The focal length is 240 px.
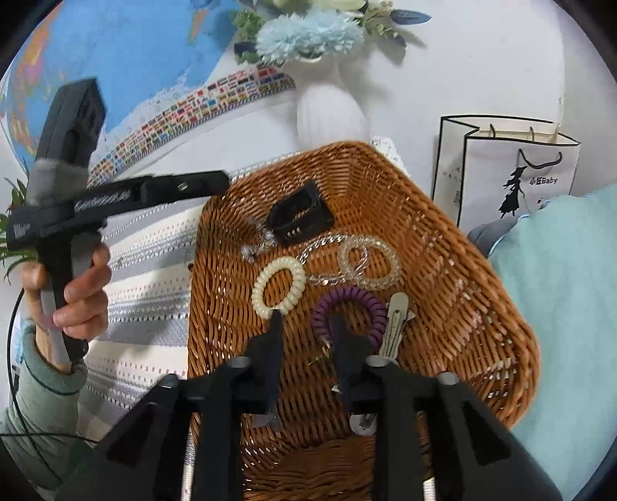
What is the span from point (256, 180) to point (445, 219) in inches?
7.79

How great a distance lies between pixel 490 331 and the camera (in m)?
0.099

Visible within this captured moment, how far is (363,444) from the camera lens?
10.6 centimetres

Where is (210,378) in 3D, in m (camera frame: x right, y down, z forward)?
(-0.034, 0.043, 0.071)

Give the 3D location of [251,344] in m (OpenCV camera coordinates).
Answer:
(-0.024, 0.038, 0.095)

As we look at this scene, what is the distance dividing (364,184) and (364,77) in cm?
20.2

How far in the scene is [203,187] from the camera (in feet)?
0.507

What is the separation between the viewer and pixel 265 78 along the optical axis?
280mm

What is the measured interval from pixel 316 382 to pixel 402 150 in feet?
1.290

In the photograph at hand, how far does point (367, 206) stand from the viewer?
0.232 m

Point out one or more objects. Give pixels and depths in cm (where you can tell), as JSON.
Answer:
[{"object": "brown wicker basket", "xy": [463, 289], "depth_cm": 12.2}, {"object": "chain", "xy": [328, 247]}, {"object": "silver hair clip", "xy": [395, 324], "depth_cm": 14.7}, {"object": "purple coil tie", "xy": [349, 308]}, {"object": "clear glitter ring", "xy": [368, 266]}, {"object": "cream coil tie", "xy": [278, 287]}]

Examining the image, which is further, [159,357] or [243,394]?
[159,357]

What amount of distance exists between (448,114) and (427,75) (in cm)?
8.1

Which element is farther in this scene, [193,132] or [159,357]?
[193,132]

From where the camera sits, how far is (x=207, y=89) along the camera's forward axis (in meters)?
0.284

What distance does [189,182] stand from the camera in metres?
0.144

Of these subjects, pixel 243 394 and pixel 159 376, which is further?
pixel 159 376

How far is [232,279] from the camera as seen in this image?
0.202 m
